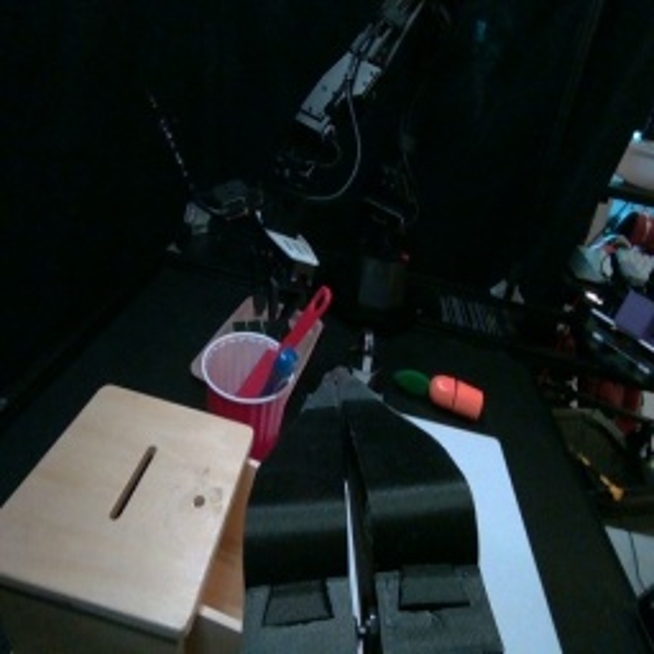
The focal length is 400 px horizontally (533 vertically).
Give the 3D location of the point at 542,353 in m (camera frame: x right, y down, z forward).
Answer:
(0.440, 0.039, 0.805)

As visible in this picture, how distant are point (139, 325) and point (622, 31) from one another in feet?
3.43

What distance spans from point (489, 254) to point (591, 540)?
2.073 ft

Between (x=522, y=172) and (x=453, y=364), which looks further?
(x=522, y=172)

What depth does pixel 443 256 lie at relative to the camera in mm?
1029

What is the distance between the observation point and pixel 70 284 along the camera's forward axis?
2.047ft

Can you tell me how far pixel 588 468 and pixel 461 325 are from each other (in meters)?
0.43

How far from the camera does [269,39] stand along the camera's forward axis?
2.950 ft

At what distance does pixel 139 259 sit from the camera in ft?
2.66

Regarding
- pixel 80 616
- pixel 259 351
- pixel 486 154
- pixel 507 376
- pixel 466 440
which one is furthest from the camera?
pixel 486 154

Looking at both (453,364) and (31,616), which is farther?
(453,364)

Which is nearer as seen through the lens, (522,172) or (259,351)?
(259,351)

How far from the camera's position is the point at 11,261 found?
0.51 m

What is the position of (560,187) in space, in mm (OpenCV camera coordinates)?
(542, -247, 913)

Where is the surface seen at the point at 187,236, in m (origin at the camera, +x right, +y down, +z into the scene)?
(-0.355, -0.173, 0.986)

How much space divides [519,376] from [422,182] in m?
0.44

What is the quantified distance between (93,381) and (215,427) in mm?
340

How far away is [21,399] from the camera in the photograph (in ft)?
1.67

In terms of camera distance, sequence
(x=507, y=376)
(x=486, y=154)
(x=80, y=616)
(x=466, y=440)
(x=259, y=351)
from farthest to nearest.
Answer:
1. (x=486, y=154)
2. (x=507, y=376)
3. (x=466, y=440)
4. (x=259, y=351)
5. (x=80, y=616)

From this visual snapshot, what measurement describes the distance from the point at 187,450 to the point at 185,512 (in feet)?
0.15

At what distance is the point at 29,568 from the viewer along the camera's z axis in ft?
0.77

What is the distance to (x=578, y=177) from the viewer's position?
2.878 ft

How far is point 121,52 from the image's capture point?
0.66m
